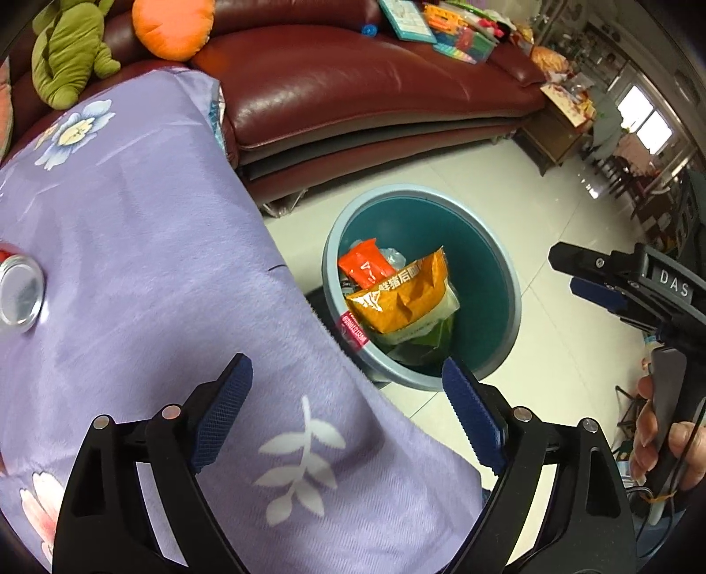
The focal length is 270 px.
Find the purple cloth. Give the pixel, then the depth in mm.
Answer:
(155, 265), 141 mm

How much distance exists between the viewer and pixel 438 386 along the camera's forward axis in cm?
21.4

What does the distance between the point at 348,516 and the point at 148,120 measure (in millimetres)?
378

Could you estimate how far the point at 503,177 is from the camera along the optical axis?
114.8 centimetres

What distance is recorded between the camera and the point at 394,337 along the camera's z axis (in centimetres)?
27.4

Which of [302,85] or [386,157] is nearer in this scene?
[302,85]

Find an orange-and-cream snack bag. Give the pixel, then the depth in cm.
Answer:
[397, 305], 26.0 cm

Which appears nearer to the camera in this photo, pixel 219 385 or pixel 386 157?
pixel 219 385

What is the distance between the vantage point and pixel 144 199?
156 mm

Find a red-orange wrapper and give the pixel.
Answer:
(364, 267)

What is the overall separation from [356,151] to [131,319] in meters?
0.647

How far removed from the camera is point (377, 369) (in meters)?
0.218

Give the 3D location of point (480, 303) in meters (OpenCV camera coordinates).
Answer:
(0.181, 0.022, 0.329)

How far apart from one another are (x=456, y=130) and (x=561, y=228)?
0.892 m

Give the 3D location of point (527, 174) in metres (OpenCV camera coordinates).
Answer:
(1.102, -0.678, 1.260)

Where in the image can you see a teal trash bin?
(419,197)

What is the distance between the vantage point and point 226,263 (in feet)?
0.505

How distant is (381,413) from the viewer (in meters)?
0.205

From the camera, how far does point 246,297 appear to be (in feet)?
0.489

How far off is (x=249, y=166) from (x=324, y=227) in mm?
335

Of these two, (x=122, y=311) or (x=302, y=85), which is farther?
(x=302, y=85)

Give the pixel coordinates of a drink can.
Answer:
(20,292)
